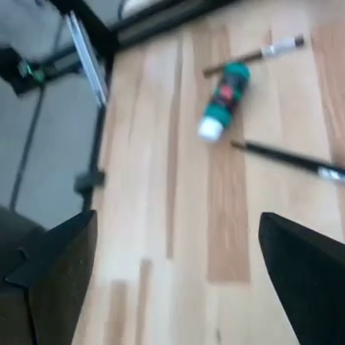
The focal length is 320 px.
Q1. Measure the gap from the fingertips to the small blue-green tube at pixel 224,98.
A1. 306 millimetres

